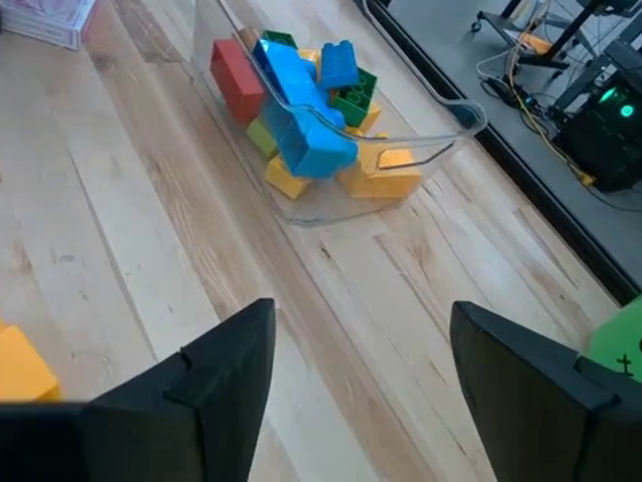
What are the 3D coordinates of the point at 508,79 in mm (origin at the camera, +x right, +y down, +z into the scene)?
(1268, -1086, 2920)

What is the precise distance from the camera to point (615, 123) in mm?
2503

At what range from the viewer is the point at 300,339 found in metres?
0.295

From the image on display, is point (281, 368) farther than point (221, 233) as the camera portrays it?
No

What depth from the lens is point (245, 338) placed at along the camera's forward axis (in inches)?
3.21

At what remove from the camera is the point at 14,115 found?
0.309 m

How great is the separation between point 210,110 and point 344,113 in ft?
0.394

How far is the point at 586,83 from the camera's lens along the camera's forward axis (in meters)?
2.787

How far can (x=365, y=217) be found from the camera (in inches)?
15.32

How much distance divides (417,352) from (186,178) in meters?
0.221

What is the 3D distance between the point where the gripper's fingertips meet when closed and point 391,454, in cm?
20.3

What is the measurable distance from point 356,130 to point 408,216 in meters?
0.093

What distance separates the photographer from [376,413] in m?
0.285

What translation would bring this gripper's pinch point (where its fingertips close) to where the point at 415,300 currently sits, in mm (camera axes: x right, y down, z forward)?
(66, 30, 246)

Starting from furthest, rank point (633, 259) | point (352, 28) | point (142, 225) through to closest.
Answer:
point (633, 259) → point (352, 28) → point (142, 225)

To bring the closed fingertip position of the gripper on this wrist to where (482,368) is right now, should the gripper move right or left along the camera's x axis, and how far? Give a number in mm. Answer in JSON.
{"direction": "right", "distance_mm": 22}

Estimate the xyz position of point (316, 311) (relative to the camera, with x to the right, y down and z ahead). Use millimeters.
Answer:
(-3, 50, 312)

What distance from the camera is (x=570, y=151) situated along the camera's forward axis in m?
2.707

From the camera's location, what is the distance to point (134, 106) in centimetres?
35.9

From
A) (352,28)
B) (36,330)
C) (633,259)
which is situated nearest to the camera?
(36,330)

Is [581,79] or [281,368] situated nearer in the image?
[281,368]

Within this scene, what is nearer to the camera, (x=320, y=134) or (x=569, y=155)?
(x=320, y=134)

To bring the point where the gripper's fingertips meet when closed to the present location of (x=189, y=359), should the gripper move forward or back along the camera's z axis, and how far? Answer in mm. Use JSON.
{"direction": "back", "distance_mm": 37}

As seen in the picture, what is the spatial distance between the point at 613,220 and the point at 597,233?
25.5cm

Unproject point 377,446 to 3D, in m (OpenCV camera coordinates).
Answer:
(0.036, 0.129, 0.273)

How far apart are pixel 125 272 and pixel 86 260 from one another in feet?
0.078

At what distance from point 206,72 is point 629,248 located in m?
2.655
